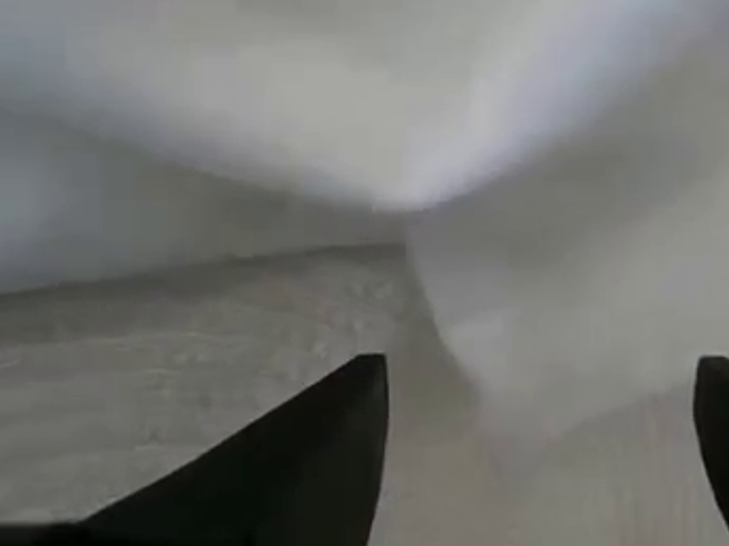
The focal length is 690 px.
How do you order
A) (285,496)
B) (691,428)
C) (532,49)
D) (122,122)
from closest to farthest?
(285,496)
(122,122)
(532,49)
(691,428)

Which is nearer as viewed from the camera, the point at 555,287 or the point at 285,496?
the point at 285,496

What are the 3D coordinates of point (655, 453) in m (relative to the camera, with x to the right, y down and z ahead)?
(0.073, 0.046, 0.164)

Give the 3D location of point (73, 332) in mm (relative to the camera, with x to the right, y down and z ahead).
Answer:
(-41, 9, 108)

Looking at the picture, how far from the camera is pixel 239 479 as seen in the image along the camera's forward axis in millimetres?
69

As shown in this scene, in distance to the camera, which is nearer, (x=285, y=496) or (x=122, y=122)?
(x=285, y=496)

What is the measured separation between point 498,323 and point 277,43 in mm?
68

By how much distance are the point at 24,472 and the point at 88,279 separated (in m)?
0.029

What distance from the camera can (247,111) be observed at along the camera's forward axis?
11.2 cm

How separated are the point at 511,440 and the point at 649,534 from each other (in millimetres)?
58

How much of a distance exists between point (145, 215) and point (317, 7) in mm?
42

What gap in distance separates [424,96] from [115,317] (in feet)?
0.203

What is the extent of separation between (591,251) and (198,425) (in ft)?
0.286

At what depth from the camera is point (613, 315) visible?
0.498ft

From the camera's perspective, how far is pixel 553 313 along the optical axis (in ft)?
0.476

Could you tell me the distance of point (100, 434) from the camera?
11.2cm

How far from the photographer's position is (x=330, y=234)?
0.394 feet

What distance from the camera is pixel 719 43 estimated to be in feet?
0.485

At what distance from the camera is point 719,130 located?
15.5 cm

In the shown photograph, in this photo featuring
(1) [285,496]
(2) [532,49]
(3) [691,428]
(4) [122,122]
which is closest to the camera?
(1) [285,496]

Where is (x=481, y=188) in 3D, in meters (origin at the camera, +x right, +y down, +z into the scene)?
(0.023, -0.016, 0.131)

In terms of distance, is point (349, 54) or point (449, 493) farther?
point (449, 493)

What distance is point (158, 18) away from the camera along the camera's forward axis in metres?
0.105
